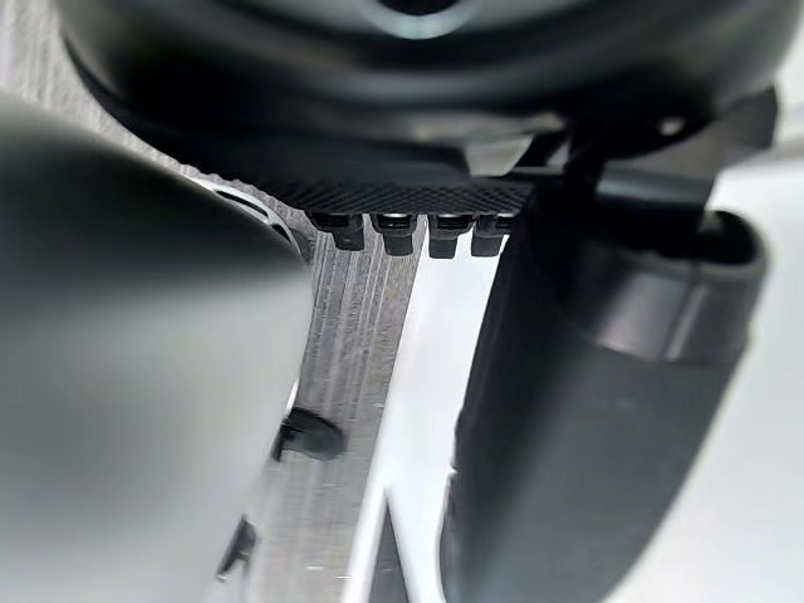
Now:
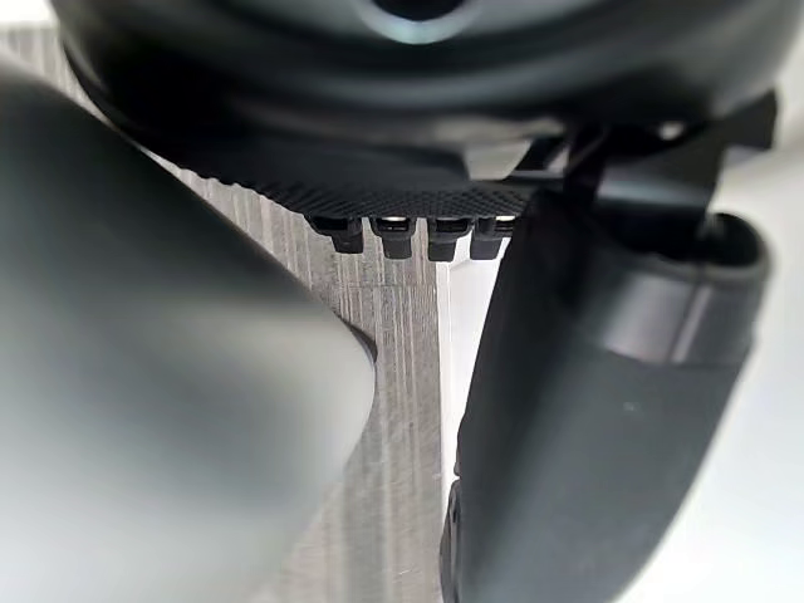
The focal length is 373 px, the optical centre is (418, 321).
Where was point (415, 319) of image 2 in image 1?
hidden
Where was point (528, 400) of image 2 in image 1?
on the gripper
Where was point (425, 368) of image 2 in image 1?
[398, 283]
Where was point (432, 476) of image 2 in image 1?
[379, 389]
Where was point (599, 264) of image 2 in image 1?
on the gripper
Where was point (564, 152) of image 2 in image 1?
on the gripper
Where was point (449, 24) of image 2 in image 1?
moved
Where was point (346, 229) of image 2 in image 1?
on the gripper
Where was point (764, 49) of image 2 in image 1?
on the gripper
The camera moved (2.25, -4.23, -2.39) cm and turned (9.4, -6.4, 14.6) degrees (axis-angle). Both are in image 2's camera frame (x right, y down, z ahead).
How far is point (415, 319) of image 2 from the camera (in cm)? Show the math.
Match in image 1: hidden, so can't triangulate
Estimated depth ≈ 64.5 cm
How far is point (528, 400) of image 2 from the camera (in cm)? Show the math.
Match in image 1: it moves with the camera, so can't triangulate
Estimated depth ≈ 5.0 cm
